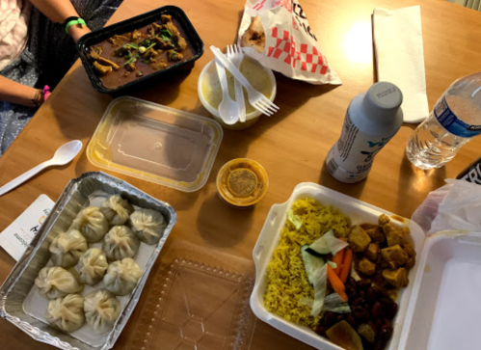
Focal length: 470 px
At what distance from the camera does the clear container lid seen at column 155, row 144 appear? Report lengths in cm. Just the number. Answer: 76.7
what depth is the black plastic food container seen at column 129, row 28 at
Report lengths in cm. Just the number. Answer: 78.7
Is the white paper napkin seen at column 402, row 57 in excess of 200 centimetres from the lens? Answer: Nope
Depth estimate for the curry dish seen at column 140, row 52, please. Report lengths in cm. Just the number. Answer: 76.8
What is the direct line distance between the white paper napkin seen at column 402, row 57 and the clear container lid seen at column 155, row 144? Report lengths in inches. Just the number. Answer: 17.3
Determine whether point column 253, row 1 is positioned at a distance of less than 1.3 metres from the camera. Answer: Yep
